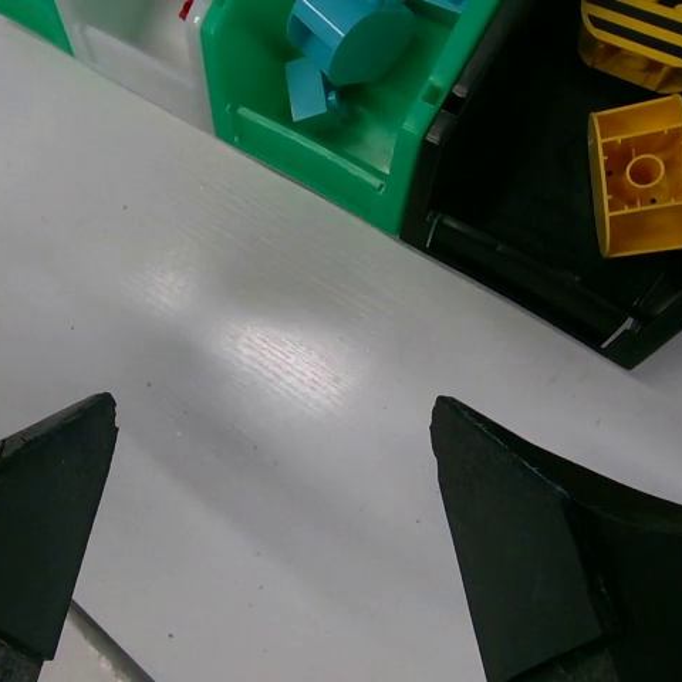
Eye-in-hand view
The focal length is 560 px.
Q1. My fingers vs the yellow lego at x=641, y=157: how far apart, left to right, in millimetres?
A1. Right by 145 mm

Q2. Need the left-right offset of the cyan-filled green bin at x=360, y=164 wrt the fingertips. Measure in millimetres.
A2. Right by 37 mm

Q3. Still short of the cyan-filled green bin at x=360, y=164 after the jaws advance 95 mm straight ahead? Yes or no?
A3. Yes

